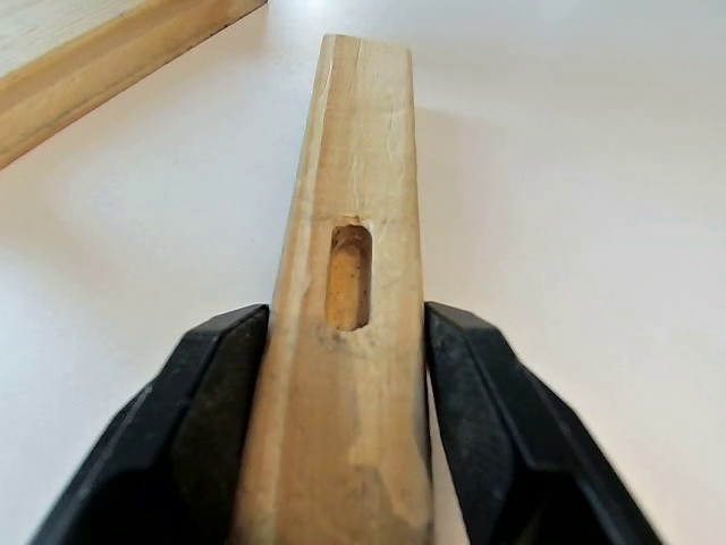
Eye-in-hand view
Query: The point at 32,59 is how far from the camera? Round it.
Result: 14 cm
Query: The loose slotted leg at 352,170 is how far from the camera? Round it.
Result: 11 cm
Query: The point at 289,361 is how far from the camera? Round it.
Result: 8 cm
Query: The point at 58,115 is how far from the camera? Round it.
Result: 16 cm
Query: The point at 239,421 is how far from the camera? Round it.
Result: 7 cm
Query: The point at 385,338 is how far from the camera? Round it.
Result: 9 cm
